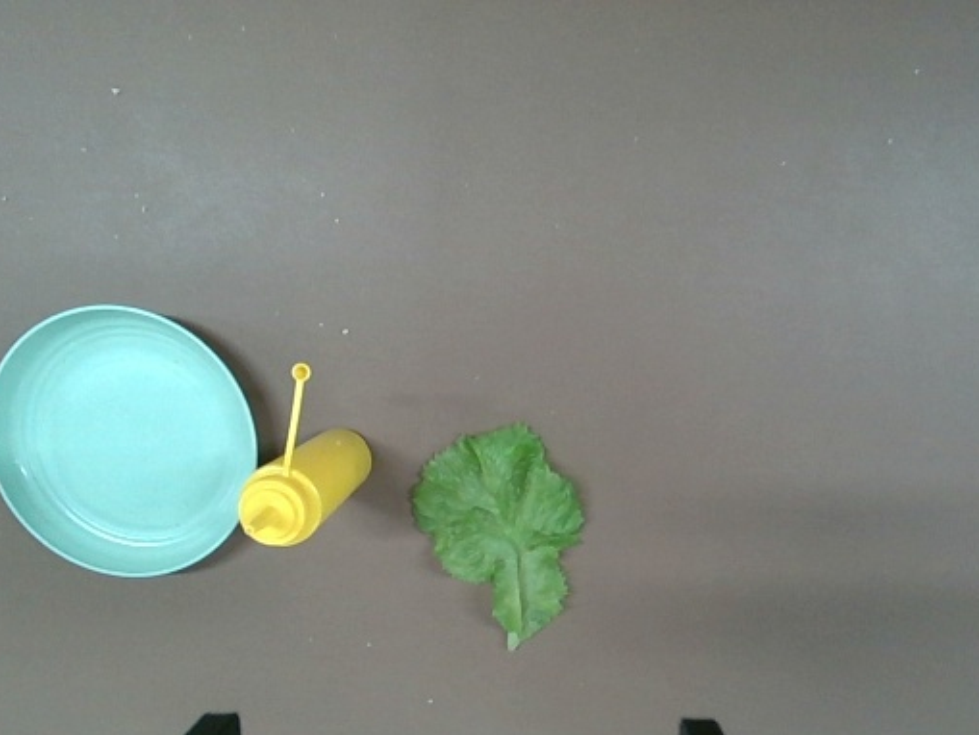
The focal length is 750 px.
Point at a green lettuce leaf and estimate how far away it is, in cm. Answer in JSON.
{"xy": [501, 514], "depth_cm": 55.0}
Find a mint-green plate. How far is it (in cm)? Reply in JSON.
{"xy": [120, 431], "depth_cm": 55.1}
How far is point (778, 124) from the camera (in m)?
0.503
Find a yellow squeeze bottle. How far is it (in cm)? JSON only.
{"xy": [295, 491], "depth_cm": 40.7}
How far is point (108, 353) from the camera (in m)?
0.538
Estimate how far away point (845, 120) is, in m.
0.502
